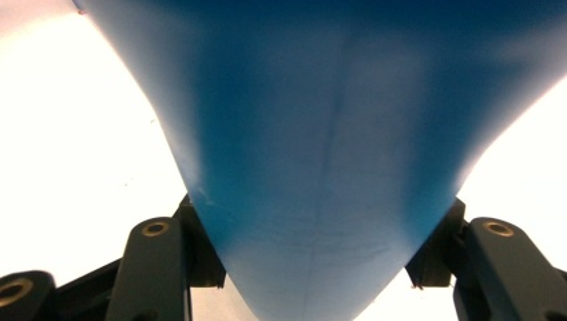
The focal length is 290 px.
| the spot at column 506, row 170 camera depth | 17.9 centimeters |
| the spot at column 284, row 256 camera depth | 6.7 centimeters |
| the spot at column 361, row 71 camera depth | 3.4 centimeters |
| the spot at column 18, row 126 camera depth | 21.2 centimeters |
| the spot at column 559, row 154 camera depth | 18.4 centimeters |
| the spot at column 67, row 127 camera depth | 20.9 centimeters |
